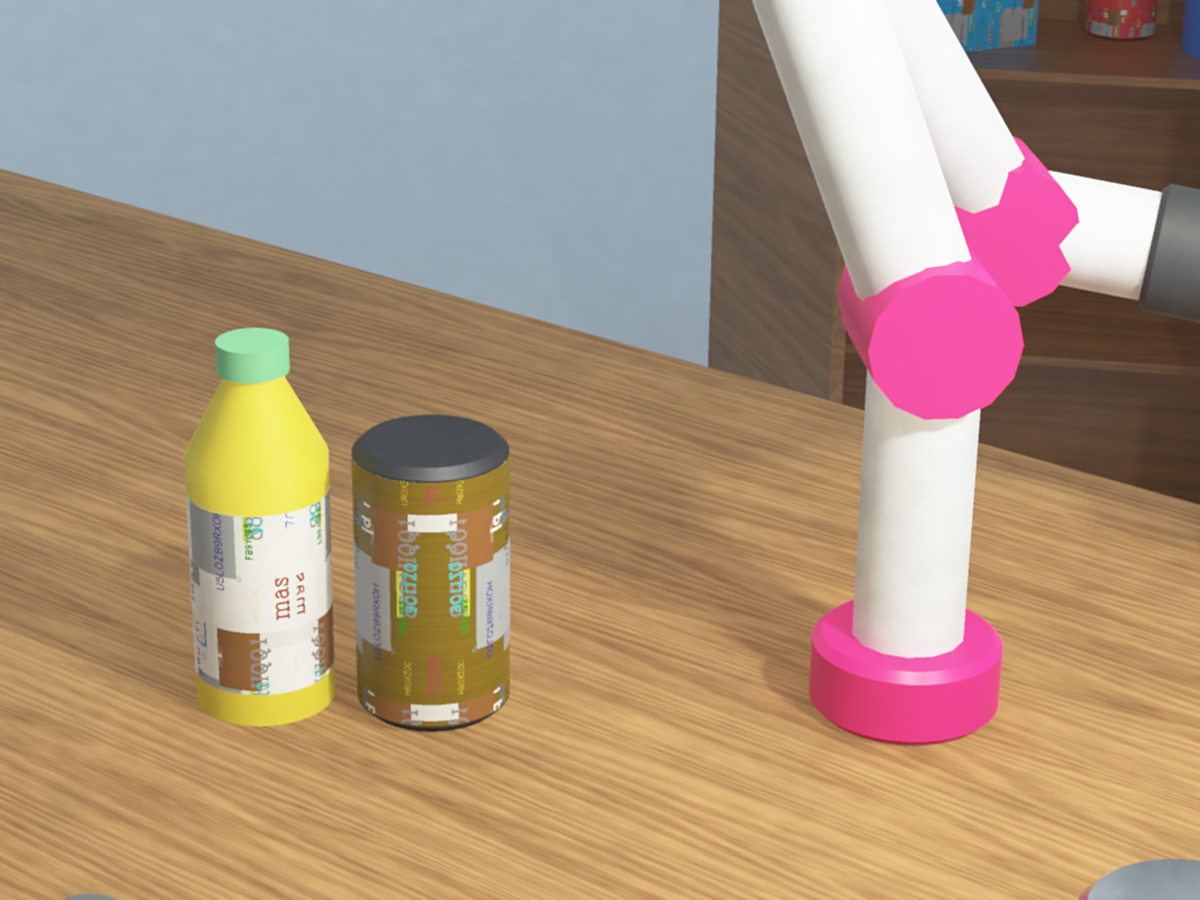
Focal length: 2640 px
> Straight-line distance, the bottle near (259, 542) to the can near (432, 571)? Reply in plain English.
Close to 2.9in.
> depth from camera for the can near (432, 571)
Reply in plain English.
Roughly 42.9in.
> So how far away from us is the surface at (848, 514) in this picture? Reply in plain English.
Estimated at 52.6in.
> From the surface at (1134, 883), how far is the surface at (1090, 237)? Reply in plain English.
Around 12.4in.
> How far does the camera sit from the surface at (604, 573)? Reply in plain English.
Roughly 49.9in.
> camera to the bottle near (259, 542) distance pls
Reply in plain English.
Roughly 43.0in.
> Let me know the depth of the surface at (1134, 883). Reply in plain English.
37.6in, roughly.
> What's the distance between the surface at (322, 493) and the surface at (845, 649)? Reply in plain English.
9.1in
